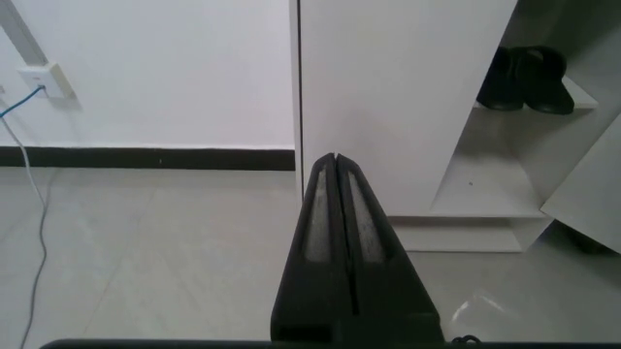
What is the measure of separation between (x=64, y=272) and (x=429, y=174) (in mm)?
715

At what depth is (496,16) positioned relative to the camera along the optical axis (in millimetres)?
330

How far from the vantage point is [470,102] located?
0.402 m

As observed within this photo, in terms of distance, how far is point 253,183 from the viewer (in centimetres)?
76.6

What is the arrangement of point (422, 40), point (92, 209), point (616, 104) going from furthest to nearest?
point (92, 209), point (616, 104), point (422, 40)

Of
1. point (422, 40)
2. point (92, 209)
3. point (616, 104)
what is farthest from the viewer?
point (92, 209)

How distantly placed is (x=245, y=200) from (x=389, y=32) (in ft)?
1.652

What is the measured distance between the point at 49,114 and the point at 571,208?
1052 millimetres

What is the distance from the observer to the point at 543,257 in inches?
25.65

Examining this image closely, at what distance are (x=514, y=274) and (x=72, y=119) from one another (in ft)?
3.299

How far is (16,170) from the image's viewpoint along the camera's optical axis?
0.799m

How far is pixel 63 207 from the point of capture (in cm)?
72.5

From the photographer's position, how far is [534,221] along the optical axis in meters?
0.601

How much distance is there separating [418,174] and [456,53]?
7.54 inches

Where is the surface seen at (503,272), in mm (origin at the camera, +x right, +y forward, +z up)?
(389, 630, -187)

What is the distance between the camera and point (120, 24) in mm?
576

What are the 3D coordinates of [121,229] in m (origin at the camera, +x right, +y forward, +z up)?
(-0.407, 0.688, -0.108)

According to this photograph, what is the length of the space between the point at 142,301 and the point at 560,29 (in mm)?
884

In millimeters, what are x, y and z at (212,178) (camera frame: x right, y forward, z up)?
(-234, 776, 2)

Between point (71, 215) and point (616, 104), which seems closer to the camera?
point (616, 104)

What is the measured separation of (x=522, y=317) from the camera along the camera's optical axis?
0.574m

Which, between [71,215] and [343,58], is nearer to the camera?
[343,58]
